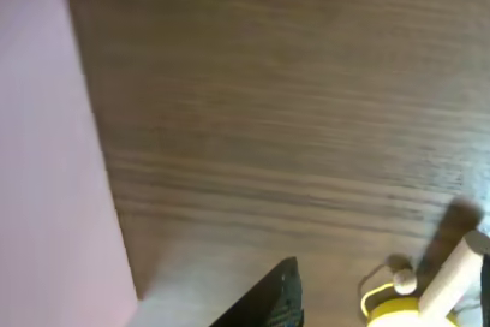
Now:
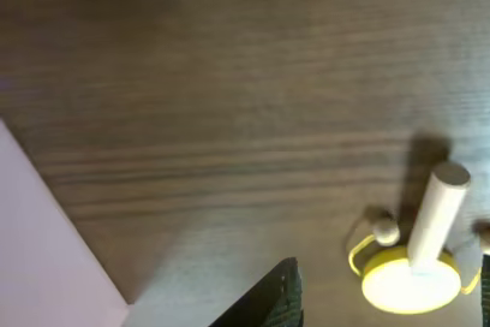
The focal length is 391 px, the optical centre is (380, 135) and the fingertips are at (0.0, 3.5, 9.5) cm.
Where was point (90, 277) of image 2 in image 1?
[118, 268]
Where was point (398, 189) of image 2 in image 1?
[425, 245]
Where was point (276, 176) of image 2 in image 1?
[320, 211]
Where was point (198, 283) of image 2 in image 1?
[212, 293]
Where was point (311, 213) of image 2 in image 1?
[340, 250]
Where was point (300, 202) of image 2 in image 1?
[333, 239]
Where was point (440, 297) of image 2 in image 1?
out of view
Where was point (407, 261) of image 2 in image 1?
[417, 313]
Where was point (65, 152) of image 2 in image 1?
[137, 151]
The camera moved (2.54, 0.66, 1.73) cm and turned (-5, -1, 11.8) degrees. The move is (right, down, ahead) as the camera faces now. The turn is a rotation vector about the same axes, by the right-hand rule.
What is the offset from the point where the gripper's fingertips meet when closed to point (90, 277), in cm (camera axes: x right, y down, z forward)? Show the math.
In image 1: (118, 268)
Lens distortion: small
With the camera's turn undone = (118, 268) rotated by (5, 1, -11.8) degrees = (163, 277)
Shift in x = 163 - 90 = 73 px
Pixels from centre = 163 - 380 = -217 px
Depth = (focal length · move right - pixels from centre · move ahead) / shift = (391 · 2.54 - (-217) · 1.73) / 73 = (993.14 - (-375.41)) / 73 = 1368.55 / 73 = 18.7 cm
Right of the camera ≈ -14.0 cm
Down from the camera ≈ 6.9 cm
Offset = (right, down, depth) - fingertips = (-14.0, 6.9, 18.7) - (0.0, 3.5, 9.5) = (-14.0, 3.4, 9.2) cm
Is that point where the fingertips would close? no
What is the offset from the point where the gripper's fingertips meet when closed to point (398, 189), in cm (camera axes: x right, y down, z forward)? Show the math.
In image 1: (425, 245)
Lens distortion: small
With the camera's turn undone = (425, 245) rotated by (5, 1, -11.8) degrees = (449, 198)
Shift in x = 449 - 398 = 51 px
Pixels from centre = 449 - 380 = 69 px
Depth = (focal length · move right - pixels from centre · move ahead) / shift = (391 · 2.54 - 69 · 1.73) / 51 = (993.14 - 119.37) / 51 = 873.77 / 51 = 17.1 cm
Right of the camera = (x - centre x) · depth / focal length = (398 - 380) · 17.1 / 391 = 0.8 cm
Down from the camera = (y - centre y) · depth / focal length = (189 - 135) · 17.1 / 391 = 2.4 cm
Offset = (right, down, depth) - fingertips = (0.8, 2.4, 17.1) - (0.0, 3.5, 9.5) = (0.8, -1.1, 7.6) cm
Is that point where the fingertips would close? no
